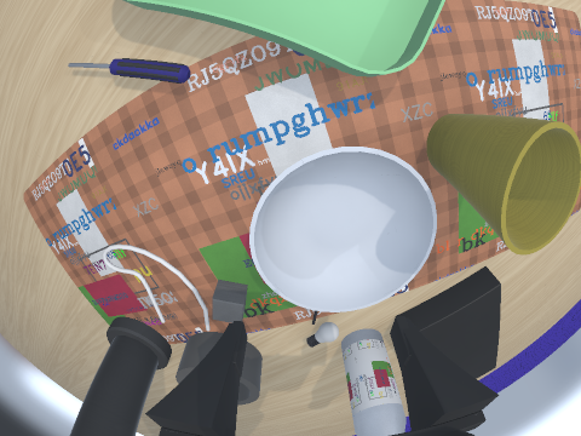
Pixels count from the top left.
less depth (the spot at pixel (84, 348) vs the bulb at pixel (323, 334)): bulb at pixel (323, 334)
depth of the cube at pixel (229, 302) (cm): 20.6
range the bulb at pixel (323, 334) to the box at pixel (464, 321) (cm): 15.0
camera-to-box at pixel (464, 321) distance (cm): 21.8
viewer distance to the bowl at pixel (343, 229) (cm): 20.0
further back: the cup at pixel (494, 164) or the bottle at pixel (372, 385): bottle
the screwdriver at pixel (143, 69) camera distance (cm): 13.7
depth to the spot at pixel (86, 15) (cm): 12.0
